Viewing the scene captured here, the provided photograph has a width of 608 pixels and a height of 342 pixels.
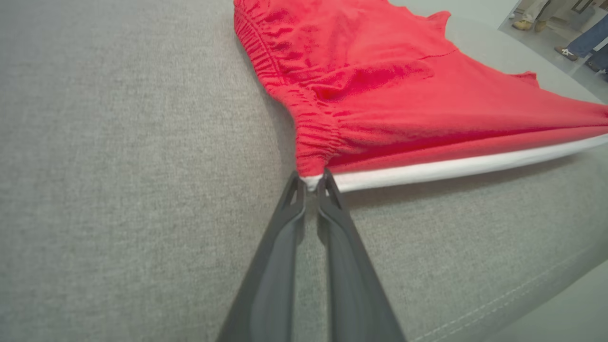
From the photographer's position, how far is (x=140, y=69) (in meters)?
0.15

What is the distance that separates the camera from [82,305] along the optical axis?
8.8 cm

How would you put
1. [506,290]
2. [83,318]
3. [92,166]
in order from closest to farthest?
[83,318]
[92,166]
[506,290]

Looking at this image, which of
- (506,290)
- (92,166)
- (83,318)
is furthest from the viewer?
(506,290)

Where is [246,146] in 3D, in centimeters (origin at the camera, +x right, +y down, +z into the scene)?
(-3.4, -1.1, 13.9)

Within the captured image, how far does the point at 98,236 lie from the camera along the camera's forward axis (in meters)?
0.10

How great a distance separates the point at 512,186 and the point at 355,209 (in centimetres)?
14.4

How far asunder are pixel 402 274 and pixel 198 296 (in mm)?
105

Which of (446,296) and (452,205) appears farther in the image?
(452,205)

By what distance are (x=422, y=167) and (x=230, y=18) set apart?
21.2 cm

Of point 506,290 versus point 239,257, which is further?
point 506,290

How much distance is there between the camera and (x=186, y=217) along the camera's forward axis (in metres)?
0.11

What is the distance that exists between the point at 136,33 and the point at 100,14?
0.144 feet

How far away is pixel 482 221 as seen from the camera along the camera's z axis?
15.7cm

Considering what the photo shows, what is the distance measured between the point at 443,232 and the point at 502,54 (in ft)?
1.27

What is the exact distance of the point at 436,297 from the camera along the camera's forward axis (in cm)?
12.7

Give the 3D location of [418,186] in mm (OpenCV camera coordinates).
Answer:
(78, 15, 157)

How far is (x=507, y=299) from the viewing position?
137 millimetres

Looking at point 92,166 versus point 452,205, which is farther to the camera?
point 452,205

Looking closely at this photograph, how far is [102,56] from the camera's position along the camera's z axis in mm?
153

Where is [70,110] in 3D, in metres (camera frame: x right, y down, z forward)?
(-0.132, -0.030, 0.125)

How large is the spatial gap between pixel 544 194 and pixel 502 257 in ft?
0.29

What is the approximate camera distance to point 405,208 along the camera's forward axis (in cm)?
14.6
